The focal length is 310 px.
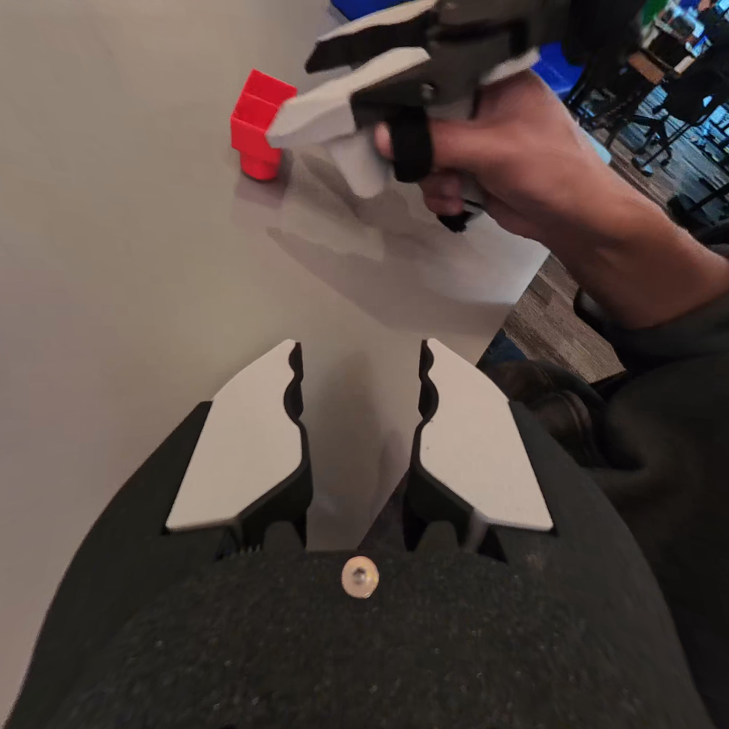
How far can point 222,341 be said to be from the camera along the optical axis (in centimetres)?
16.7

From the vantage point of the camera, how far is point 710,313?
0.219 meters

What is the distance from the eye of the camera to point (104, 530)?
59 mm

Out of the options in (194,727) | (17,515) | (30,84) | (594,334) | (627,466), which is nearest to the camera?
(194,727)

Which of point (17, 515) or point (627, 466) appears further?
point (627, 466)

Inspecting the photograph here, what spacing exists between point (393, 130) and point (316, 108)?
41 mm

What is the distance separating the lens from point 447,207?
21.6cm

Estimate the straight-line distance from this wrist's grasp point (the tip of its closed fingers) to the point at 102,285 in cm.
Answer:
13.8

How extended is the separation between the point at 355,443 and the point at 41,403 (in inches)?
5.53

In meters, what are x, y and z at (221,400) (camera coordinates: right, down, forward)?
(-0.043, 0.011, 0.091)

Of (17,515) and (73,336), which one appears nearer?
(17,515)

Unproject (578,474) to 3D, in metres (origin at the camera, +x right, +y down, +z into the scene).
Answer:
(0.049, 0.025, 0.069)

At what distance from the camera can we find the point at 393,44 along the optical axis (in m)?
0.184

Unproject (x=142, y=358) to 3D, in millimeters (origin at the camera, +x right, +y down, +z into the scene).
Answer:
(-109, -3, 150)

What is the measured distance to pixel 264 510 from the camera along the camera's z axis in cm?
6.4

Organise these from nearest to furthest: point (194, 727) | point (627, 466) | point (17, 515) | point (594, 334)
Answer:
1. point (194, 727)
2. point (17, 515)
3. point (627, 466)
4. point (594, 334)

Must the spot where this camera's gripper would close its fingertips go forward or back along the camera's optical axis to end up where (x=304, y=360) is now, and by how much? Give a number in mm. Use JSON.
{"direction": "forward", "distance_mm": 36}

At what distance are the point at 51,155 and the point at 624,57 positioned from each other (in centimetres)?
31.1

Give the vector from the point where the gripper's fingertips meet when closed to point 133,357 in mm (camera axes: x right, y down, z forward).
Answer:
(-112, 6, 6)

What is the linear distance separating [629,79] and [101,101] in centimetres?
214.8

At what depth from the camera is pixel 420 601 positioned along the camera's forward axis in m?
0.046

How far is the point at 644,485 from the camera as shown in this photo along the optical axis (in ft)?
0.746

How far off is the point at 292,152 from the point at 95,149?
129 mm

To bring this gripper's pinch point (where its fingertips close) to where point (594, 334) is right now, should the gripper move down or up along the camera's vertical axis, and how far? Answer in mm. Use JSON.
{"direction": "up", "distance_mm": 144}

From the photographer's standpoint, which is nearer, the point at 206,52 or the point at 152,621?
the point at 152,621

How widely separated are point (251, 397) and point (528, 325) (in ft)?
5.048

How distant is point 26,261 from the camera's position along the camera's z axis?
0.491 ft
